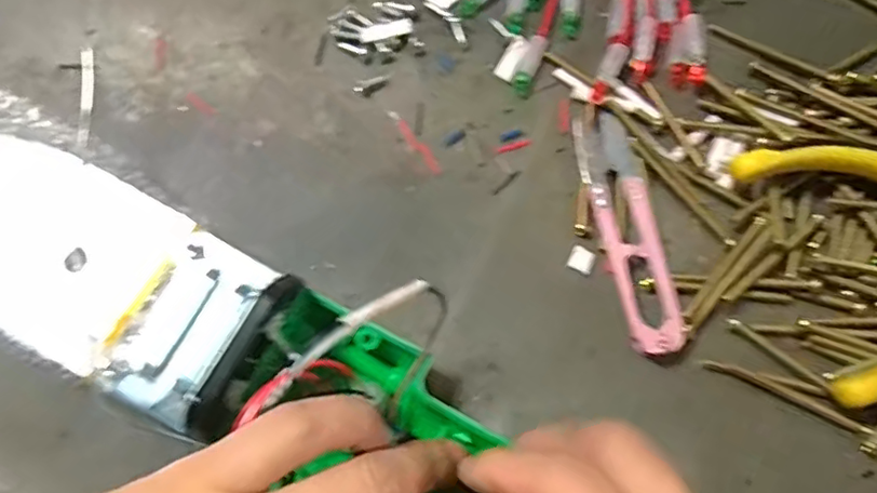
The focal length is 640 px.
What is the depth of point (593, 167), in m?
0.241
